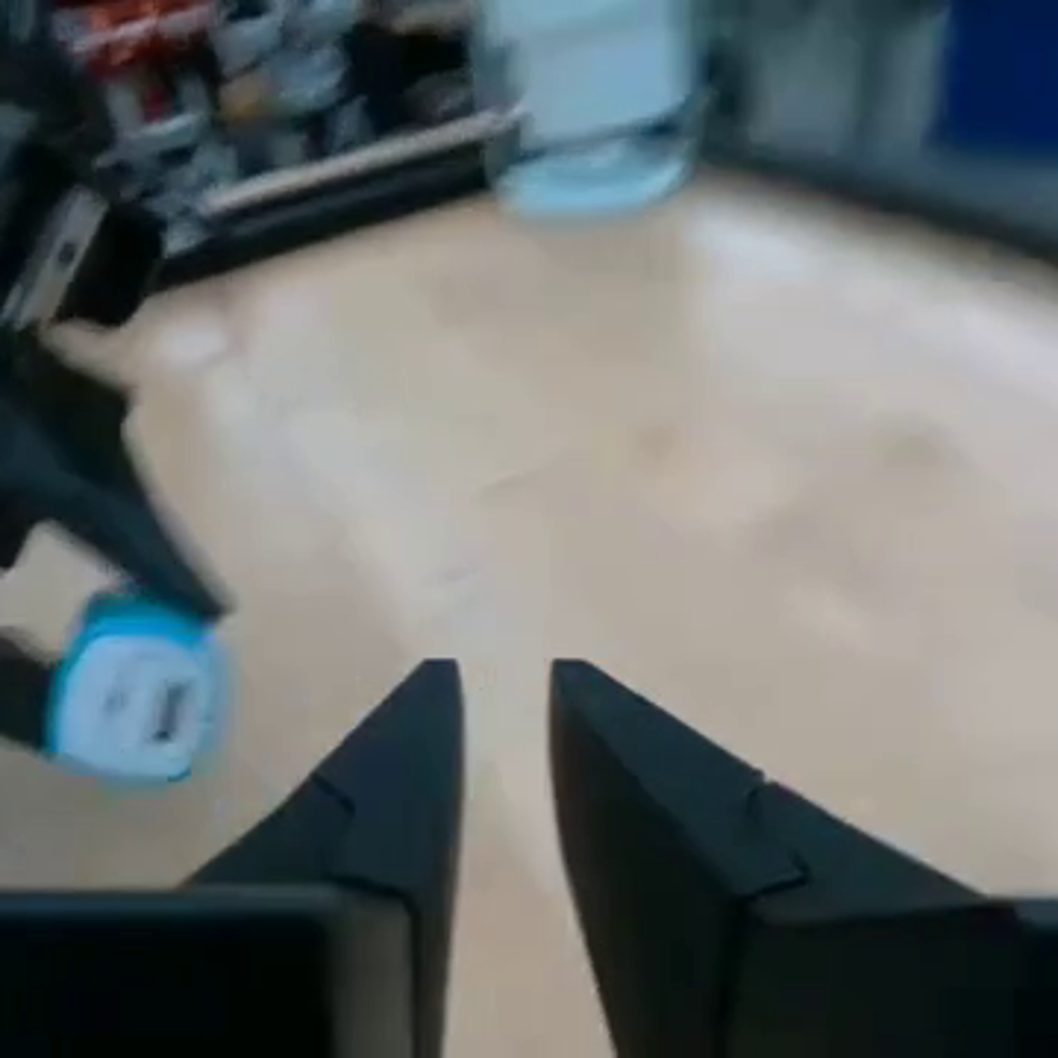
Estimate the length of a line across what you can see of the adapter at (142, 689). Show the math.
Actual span: about 3.4 cm
Edge pixels: (109, 778), (172, 610)
Apparent span = sqrt((172 - 109)^2 + (778 - 610)^2) = 179 px
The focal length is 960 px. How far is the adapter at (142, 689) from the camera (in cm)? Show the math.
Distance from the camera = focal length * actual span / apparent span = 960 * 3.4 / 179 = 18.2 cm
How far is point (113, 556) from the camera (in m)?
0.193
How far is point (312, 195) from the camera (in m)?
0.605
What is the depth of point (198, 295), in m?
0.558
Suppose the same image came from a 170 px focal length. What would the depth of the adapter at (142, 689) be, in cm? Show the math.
Distance from the camera = focal length * actual span / apparent span = 170 * 3.4 / 179 = 3.2 cm
